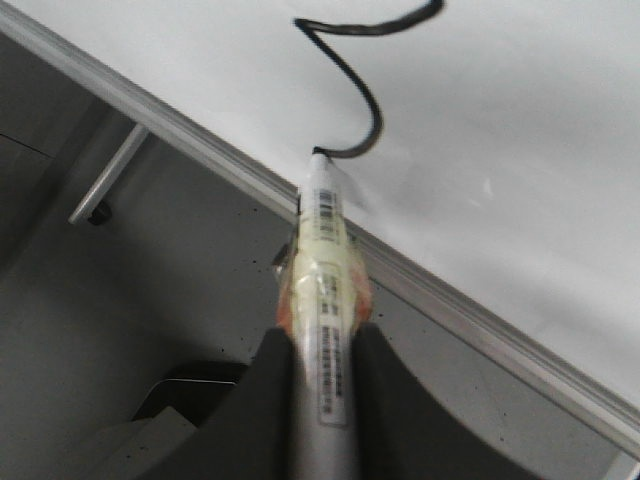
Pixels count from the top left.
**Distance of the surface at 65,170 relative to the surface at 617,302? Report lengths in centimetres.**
Roughly 121.1 cm.

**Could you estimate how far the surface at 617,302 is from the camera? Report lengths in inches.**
Roughly 5.5 in.

